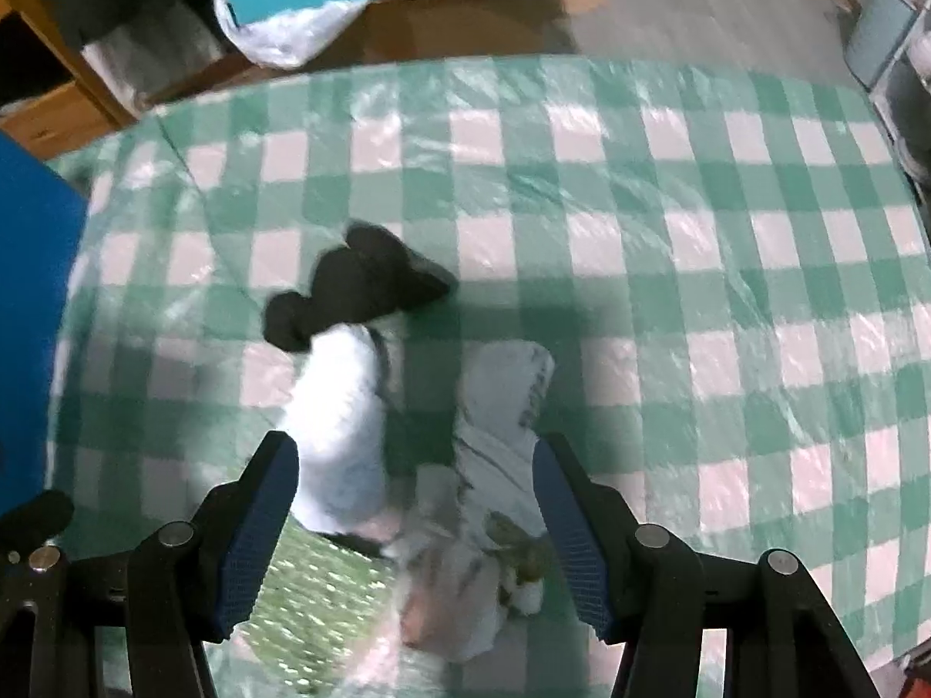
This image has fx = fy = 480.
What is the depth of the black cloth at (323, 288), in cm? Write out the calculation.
Actual span ≈ 8.1 cm
Edges: (263, 312), (418, 253)
Span in pixels = sqrt((418 - 263)^2 + (312 - 253)^2) = 166 px
Distance = focal length * actual span / span in pixels = 480 * 8.1 / 166 = 23.4 cm
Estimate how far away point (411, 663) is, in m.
0.181
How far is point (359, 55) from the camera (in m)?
0.477
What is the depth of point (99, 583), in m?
0.061
